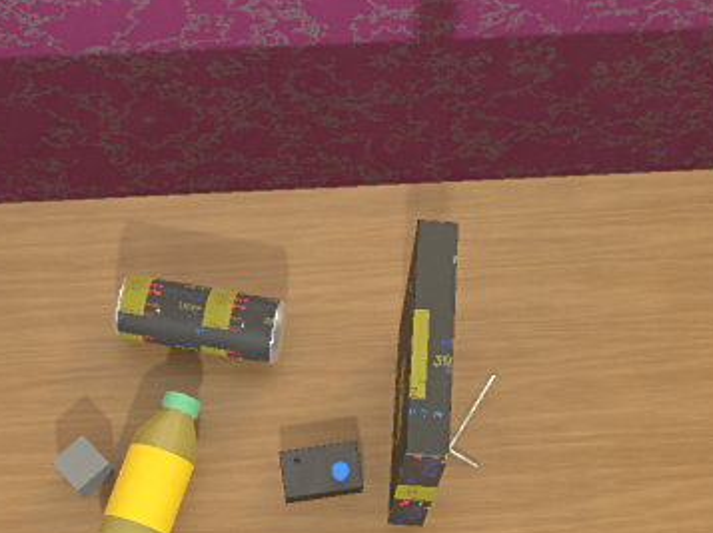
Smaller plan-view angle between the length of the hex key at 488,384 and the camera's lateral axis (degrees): 58°
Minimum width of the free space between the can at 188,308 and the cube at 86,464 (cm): 8.7 centimetres
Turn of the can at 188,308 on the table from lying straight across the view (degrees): 10°
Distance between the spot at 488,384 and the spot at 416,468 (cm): 22.7 centimetres
